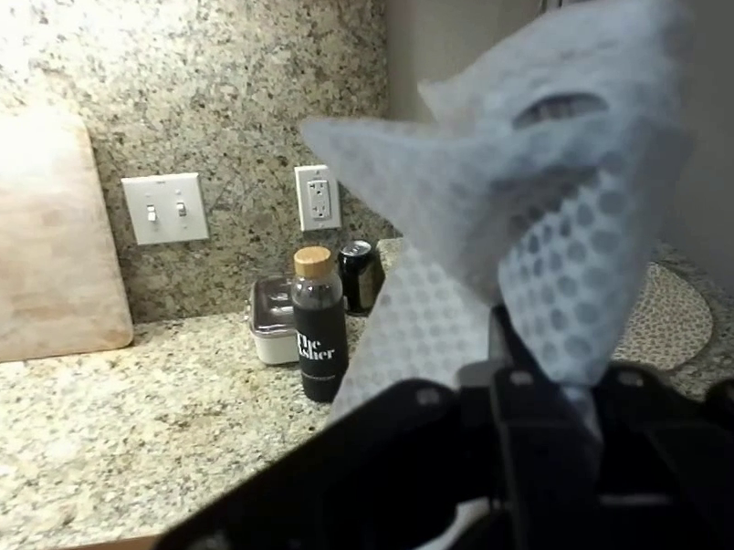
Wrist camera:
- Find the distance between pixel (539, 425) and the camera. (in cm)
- 11 cm
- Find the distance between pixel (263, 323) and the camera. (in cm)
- 108 cm
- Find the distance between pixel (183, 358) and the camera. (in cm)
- 114 cm
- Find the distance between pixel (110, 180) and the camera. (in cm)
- 110 cm
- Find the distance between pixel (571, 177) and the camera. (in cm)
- 12 cm
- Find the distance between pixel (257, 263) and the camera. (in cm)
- 121 cm
